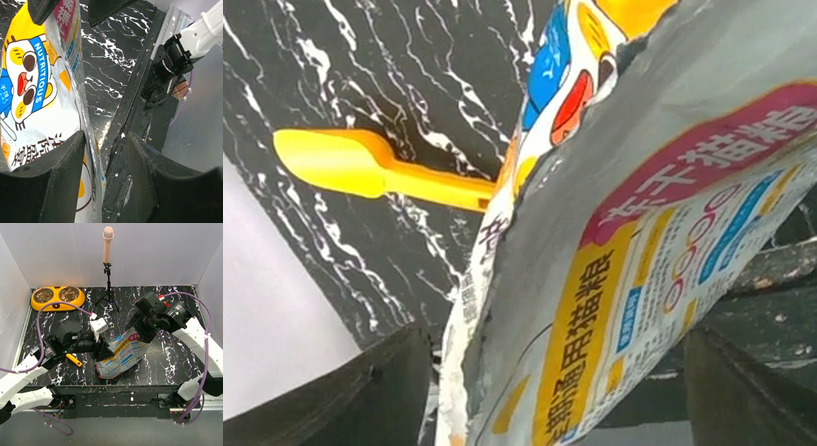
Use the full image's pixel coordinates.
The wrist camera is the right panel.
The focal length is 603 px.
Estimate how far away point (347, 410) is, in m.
0.092
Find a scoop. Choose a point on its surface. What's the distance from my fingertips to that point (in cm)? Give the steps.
Where the fingertips would meet: at (556, 339), depth ≈ 14.9 cm
Scoop: at (362, 168), depth ≈ 52.0 cm
Forward = object depth - fingertip depth = 52.0 - 14.9 = 37.1 cm
Right of the fingertips ≈ -17.1 cm
Down from the fingertips ≈ -9.9 cm
Distance = sqrt(forward^2 + right^2 + down^2) = sqrt(37.1^2 + (-17.1)^2 + (-9.9)^2) = 42.0 cm
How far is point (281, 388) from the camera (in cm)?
74.8
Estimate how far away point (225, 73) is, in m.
0.618
